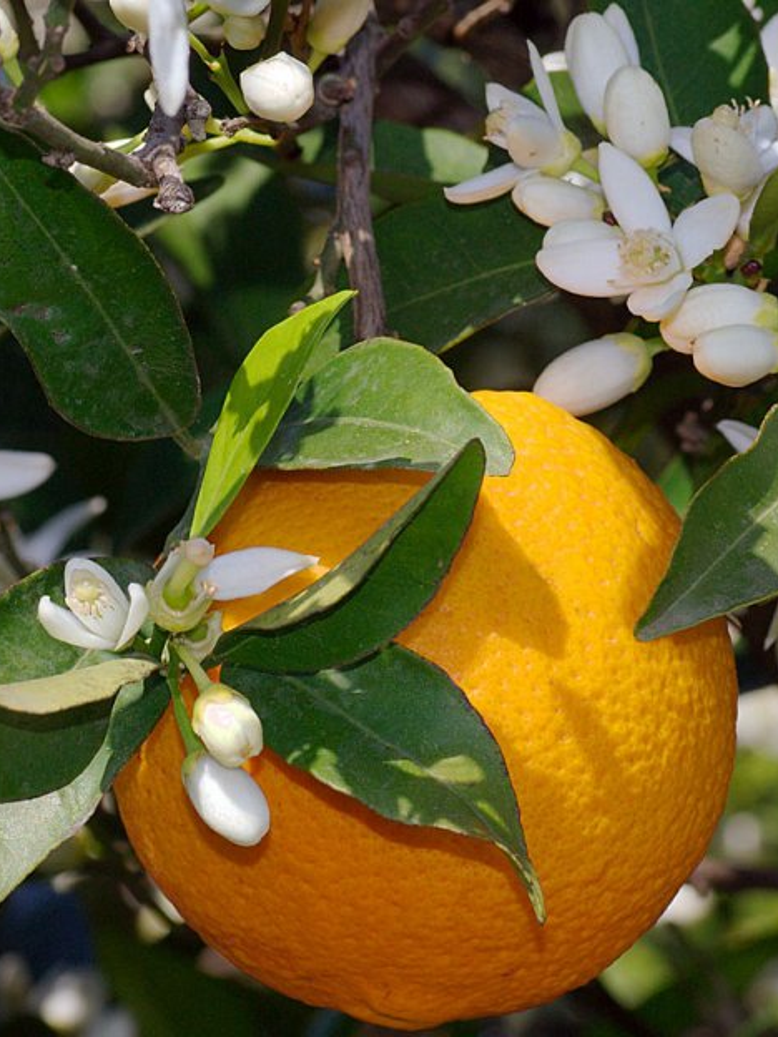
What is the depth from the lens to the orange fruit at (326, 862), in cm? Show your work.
Edges: (474, 395), (474, 1019)
Actual size across the view ≈ 8.3 cm
Size in pixels = 1019 − 395 = 624 px
Focal length ≈ 4680 px
Depth = focal length × actual size ÷ size in pixels = 4680 × 8.3 ÷ 624 = 62.2 cm
